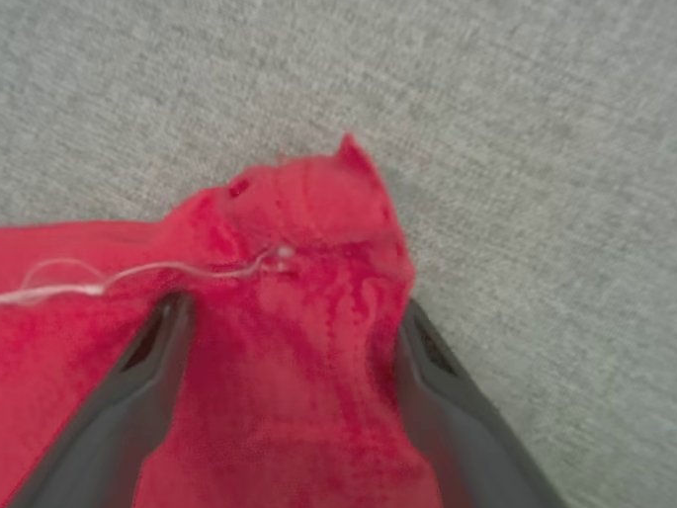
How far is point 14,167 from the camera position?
95mm

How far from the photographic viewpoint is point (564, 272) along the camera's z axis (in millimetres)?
93

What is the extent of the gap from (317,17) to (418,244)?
0.151ft

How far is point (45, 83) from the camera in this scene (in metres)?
0.09

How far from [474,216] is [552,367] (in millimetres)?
31

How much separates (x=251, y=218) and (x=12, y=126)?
5.7cm

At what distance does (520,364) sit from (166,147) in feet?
0.26

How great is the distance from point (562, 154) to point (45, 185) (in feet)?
0.33

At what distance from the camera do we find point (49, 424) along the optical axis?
0.319ft

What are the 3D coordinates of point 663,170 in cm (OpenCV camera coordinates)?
(5.6, -1.4, 9.1)

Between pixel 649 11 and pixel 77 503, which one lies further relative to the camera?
pixel 649 11

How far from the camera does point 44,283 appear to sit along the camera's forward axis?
91mm

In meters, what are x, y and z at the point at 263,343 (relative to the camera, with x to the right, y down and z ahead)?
(-0.015, 0.018, 0.094)

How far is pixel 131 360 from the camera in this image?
0.08m

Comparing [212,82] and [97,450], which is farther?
[212,82]

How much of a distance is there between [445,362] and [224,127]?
59 mm

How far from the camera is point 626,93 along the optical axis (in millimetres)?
90

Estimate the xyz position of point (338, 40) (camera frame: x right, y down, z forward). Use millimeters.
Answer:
(0, -39, 90)

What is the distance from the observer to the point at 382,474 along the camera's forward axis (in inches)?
3.81

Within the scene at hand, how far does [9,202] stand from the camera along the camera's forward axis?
9.6 centimetres

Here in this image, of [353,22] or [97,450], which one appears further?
[353,22]
